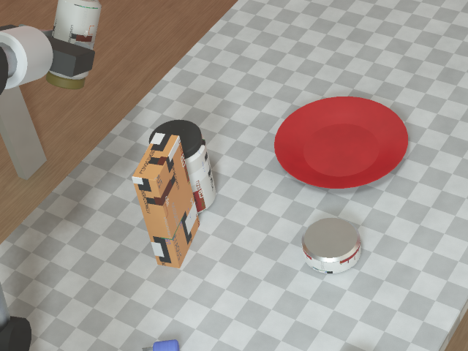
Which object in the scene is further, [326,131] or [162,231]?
[326,131]

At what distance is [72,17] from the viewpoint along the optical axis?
1.32m

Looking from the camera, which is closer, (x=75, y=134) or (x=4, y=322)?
(x=4, y=322)

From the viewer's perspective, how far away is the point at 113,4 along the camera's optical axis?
137.54 inches

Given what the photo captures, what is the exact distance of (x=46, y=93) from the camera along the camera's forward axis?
3.18 meters

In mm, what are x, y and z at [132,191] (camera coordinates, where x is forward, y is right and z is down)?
(1552, -165, 27)

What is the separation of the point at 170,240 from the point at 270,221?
0.17m

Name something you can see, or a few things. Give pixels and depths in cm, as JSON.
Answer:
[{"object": "box", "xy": [167, 199], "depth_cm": 133.8}]

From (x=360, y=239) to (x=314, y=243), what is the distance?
0.216ft

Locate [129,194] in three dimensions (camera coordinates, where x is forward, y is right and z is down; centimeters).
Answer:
(154.9, -17.0, 3.0)

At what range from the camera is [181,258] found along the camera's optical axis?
4.676 feet

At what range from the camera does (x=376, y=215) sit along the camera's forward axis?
4.749 feet

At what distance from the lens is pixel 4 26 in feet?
4.20

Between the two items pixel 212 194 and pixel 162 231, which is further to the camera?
pixel 212 194

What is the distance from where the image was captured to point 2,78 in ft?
3.65

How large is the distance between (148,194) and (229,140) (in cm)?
32.0

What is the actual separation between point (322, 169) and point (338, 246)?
0.633 feet

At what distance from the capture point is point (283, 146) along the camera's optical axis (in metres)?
1.55
